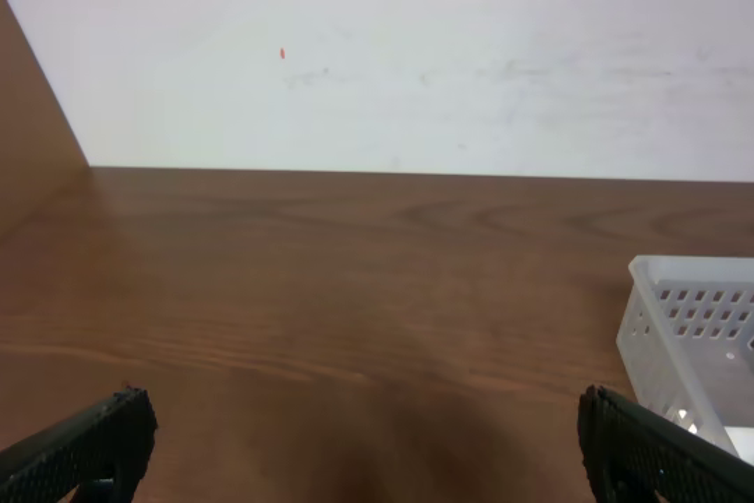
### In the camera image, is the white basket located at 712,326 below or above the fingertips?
Above.

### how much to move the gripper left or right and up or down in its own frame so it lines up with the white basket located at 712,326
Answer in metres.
0.296 metres right, 0.149 metres down.

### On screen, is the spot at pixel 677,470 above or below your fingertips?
Below.

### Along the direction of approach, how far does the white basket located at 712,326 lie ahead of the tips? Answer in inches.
9.5 inches.

